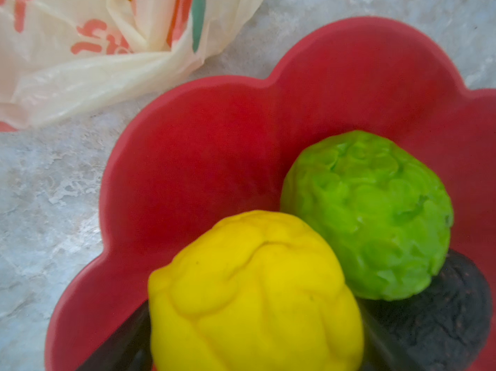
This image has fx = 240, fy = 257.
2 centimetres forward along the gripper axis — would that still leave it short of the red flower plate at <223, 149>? yes
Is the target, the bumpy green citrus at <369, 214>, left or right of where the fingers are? right
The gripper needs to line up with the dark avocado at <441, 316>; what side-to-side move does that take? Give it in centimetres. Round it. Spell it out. right nine centimetres
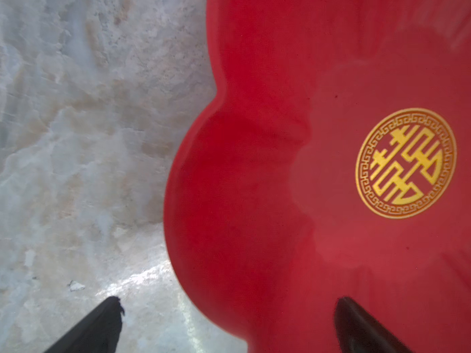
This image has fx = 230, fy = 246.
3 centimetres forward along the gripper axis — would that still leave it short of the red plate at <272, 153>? yes
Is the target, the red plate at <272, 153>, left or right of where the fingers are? right
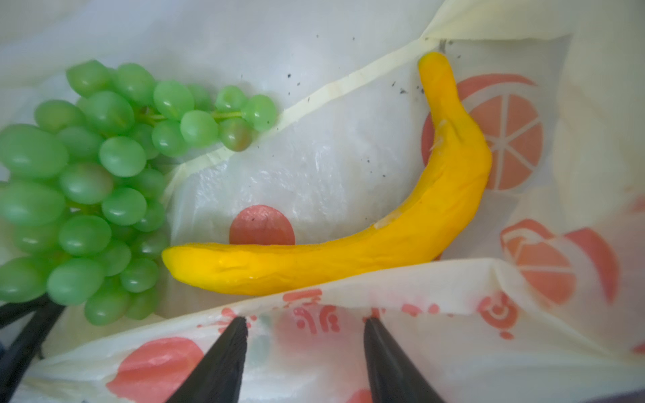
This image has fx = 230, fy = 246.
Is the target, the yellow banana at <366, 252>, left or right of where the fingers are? right
